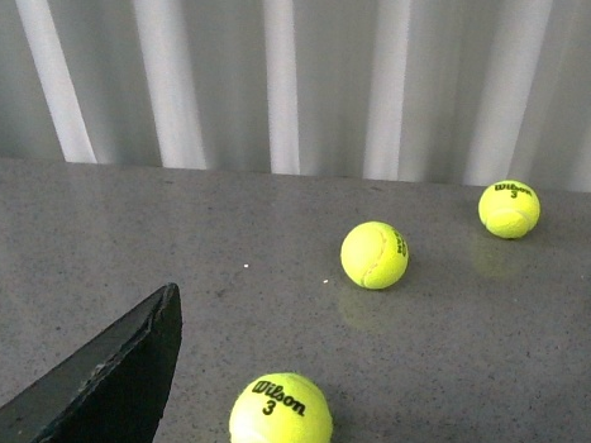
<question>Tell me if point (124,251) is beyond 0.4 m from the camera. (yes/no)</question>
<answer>yes</answer>
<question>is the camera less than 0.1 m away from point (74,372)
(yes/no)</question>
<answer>yes</answer>
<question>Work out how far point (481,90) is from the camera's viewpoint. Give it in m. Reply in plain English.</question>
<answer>Estimated at 0.631 m.</answer>
